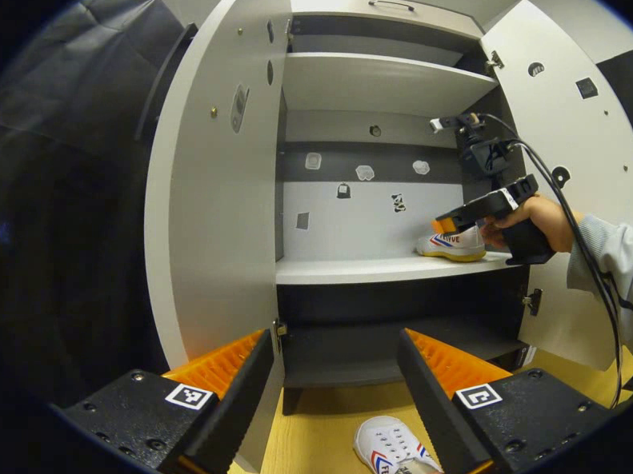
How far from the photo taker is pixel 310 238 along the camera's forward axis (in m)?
0.603

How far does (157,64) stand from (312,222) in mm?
777

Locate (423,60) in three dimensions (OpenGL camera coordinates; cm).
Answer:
(28.2, 53.9, -48.6)

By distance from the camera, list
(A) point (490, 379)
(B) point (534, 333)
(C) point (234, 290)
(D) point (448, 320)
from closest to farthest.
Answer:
(A) point (490, 379), (C) point (234, 290), (B) point (534, 333), (D) point (448, 320)

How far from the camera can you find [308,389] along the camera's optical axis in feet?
1.441

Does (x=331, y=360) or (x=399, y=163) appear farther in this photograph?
(x=399, y=163)

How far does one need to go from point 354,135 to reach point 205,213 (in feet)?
1.793

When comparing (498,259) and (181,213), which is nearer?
(181,213)

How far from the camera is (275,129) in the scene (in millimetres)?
330

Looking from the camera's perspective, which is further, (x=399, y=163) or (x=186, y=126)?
(x=399, y=163)

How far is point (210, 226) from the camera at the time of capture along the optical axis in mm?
136

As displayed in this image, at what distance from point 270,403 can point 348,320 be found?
378 mm

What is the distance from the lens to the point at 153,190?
9.1cm

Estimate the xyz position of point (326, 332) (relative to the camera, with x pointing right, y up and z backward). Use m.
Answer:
(0.018, -0.231, -0.511)

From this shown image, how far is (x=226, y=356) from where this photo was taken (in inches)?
4.38

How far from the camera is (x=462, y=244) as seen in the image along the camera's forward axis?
380 millimetres

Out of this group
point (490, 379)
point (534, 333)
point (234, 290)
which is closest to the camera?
point (490, 379)

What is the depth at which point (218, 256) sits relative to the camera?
147 millimetres

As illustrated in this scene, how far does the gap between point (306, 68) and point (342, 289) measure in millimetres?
550

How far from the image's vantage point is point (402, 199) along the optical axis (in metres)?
0.598

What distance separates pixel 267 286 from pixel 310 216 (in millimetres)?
334

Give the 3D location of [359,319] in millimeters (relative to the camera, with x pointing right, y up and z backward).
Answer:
(100, -226, -579)

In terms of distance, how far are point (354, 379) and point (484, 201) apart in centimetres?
33.2
